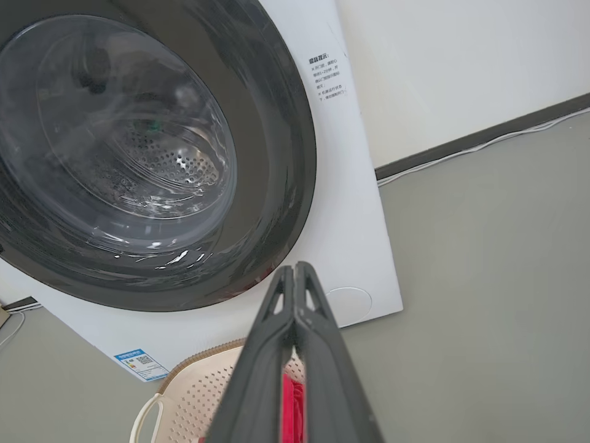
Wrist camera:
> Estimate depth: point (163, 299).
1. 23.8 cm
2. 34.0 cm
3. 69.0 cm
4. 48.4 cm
4
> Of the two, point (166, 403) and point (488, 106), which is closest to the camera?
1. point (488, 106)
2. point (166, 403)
2
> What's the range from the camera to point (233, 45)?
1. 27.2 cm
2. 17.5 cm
1
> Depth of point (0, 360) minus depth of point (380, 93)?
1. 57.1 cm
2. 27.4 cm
2
